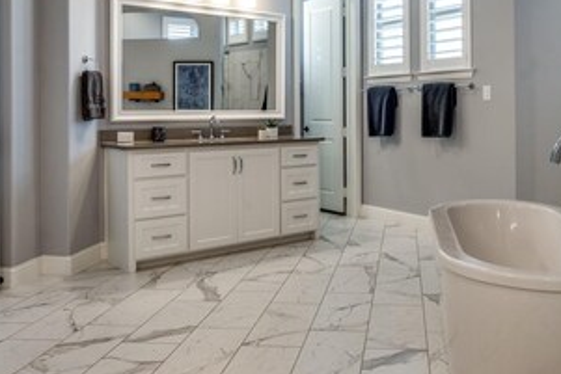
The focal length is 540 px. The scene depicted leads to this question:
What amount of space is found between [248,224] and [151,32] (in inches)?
65.9

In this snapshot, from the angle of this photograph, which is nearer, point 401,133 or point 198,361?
point 198,361

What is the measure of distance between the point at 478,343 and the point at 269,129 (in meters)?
3.17

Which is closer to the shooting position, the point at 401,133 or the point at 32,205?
the point at 32,205

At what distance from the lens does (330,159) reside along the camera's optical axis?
18.5ft

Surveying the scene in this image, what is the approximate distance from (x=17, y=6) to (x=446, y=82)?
3139 millimetres

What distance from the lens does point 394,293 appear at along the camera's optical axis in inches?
131

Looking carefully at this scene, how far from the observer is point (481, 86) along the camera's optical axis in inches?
166

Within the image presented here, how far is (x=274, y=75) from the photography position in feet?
16.1

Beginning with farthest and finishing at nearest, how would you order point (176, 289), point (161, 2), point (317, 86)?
point (317, 86) → point (161, 2) → point (176, 289)

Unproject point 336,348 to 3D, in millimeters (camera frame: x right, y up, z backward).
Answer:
(279, -734, -2650)

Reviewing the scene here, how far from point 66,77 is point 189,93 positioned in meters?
0.99

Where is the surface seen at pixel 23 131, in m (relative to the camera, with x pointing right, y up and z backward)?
(-1.57, 0.38, -3.72)

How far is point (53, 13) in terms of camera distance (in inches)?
148

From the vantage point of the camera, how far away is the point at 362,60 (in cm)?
522

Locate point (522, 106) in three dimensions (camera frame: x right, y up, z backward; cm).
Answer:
(190, 62, -399)

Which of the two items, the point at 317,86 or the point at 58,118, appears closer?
the point at 58,118

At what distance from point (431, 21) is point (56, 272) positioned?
345 centimetres

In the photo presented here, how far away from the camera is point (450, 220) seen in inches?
106

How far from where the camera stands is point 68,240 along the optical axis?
3.95m

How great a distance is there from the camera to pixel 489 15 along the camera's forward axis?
161 inches

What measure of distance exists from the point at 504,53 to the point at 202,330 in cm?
296

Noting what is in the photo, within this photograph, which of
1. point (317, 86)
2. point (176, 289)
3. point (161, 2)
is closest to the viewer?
point (176, 289)
